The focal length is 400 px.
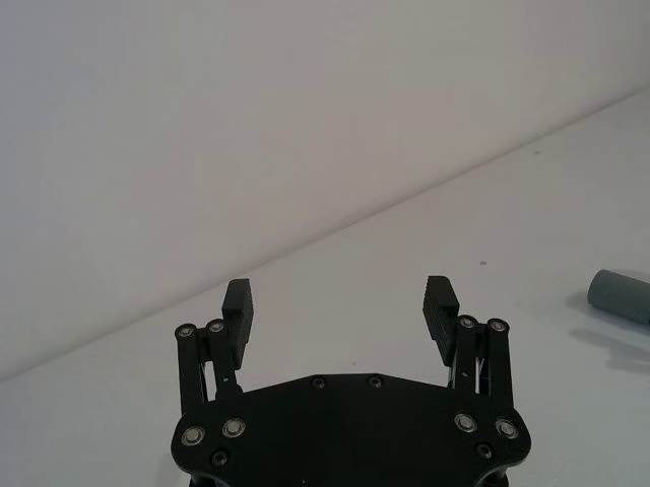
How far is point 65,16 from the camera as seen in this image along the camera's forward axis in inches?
10.29

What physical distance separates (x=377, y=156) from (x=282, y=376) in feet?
0.824

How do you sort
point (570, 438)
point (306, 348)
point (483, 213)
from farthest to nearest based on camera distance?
point (483, 213), point (306, 348), point (570, 438)

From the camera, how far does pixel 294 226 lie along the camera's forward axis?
41.2cm

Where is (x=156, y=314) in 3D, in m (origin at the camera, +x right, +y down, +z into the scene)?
(-0.156, 0.064, 0.372)

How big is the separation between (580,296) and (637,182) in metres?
0.198

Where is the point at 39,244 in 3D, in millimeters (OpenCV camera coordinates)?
(-226, -1, 314)

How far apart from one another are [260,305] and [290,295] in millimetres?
28

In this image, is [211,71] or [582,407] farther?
[211,71]

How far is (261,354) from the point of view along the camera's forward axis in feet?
0.977

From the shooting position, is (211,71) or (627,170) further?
(627,170)

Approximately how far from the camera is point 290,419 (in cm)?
10.1

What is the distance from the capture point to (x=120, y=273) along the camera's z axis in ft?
1.154

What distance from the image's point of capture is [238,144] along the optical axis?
351 millimetres

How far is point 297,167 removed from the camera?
1.269 ft

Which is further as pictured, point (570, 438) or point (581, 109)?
point (581, 109)

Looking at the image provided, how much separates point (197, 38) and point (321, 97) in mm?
117

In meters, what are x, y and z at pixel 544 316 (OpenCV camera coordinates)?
(0.161, 0.052, 0.289)

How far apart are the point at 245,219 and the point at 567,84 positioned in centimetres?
44.7

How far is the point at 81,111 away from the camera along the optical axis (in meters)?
0.288

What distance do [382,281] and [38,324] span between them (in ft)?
0.969

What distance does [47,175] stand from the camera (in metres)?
0.296

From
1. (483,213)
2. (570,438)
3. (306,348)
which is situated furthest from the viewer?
(483,213)
